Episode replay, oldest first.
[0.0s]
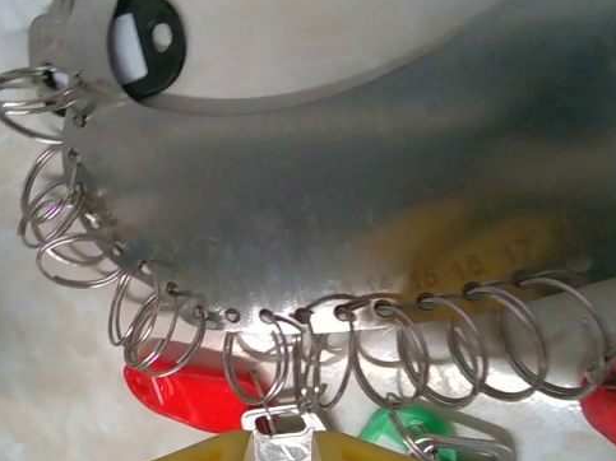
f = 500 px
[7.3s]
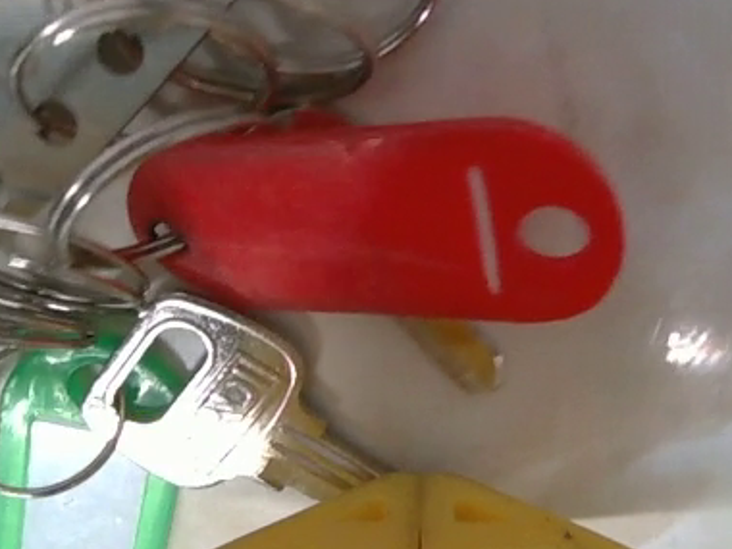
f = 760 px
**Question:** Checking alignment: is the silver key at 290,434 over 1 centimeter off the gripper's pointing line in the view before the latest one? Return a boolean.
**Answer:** true

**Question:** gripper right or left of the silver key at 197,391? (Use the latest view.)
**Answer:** right

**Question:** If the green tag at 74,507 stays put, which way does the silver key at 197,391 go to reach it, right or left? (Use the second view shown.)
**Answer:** left

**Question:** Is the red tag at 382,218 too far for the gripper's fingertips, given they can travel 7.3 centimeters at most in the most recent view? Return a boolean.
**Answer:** false

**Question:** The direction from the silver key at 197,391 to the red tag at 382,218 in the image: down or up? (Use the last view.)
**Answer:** up

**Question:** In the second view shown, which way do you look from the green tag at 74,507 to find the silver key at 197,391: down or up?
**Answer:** up

